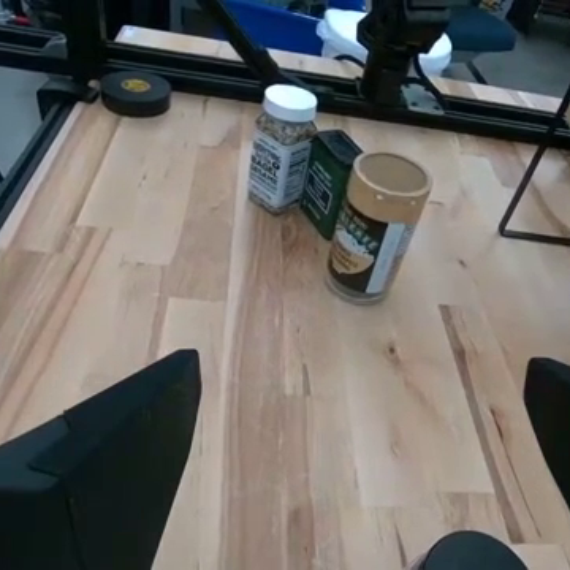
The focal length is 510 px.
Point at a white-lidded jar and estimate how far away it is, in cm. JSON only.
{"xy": [285, 124], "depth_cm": 42.8}
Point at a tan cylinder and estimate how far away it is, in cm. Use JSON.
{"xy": [390, 181], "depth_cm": 37.0}
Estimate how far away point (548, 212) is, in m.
0.590
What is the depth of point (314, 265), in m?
0.451
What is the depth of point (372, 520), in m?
0.301
